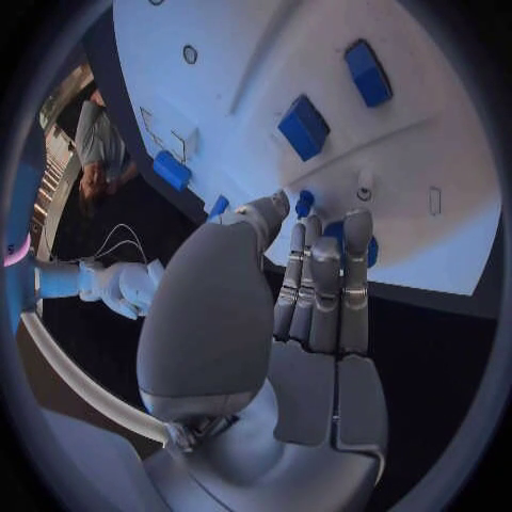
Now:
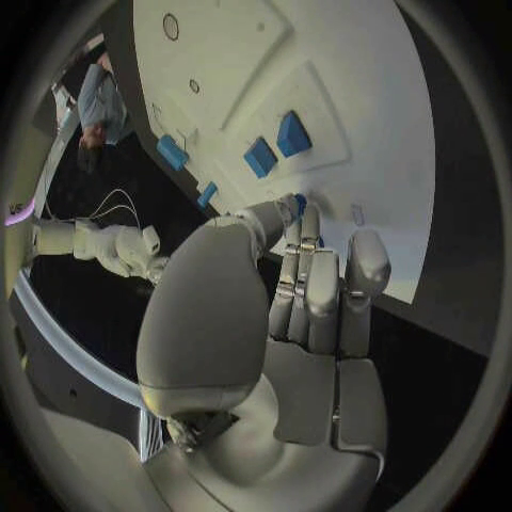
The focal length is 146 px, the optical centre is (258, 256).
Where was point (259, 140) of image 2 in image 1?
[301, 100]
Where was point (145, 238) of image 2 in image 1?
[151, 273]
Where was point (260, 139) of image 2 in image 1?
[303, 98]
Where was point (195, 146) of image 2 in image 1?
[197, 154]
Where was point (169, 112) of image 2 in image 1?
[160, 112]
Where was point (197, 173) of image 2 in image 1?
[203, 191]
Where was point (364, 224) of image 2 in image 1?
[438, 213]
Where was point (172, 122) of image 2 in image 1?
[165, 124]
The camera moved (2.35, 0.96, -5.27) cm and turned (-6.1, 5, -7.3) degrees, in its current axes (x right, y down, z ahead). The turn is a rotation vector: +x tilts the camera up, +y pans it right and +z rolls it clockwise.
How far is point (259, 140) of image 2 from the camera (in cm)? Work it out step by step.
Match in image 1: (301, 100)
Lens distortion: too large to triangulate
Depth by eye ~ 10.1 cm
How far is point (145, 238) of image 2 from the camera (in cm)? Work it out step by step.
Match in image 1: (151, 273)
Lens distortion: too large to triangulate
Depth by eye ~ 31.8 cm
